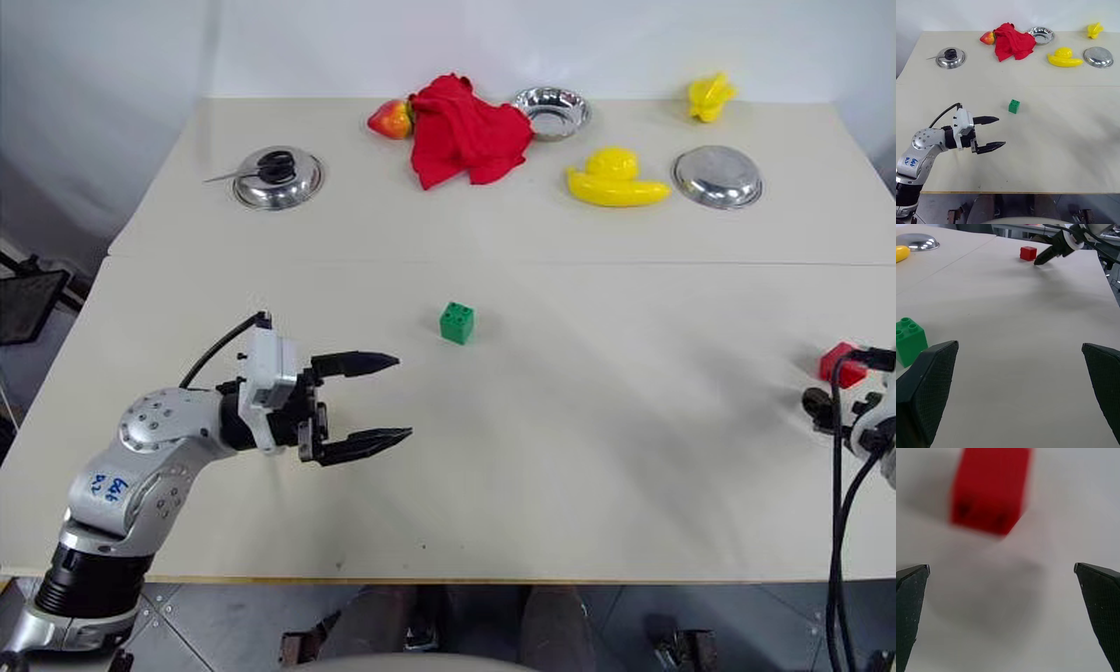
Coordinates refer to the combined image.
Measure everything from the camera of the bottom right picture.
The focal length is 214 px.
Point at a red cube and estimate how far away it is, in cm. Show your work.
Position in the image: (991, 482)
Endpoints: (956, 472), (1026, 492)
Size in pixels = sqrt((1026 - 956)^2 + (492 - 472)^2) = 73 px
Actual size: about 3.4 cm
Depth = focal length * actual size / size in pixels = 214 * 3.4 / 73 = 10.0 cm
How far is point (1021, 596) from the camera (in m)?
0.119
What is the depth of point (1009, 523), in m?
0.113
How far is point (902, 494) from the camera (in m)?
0.124
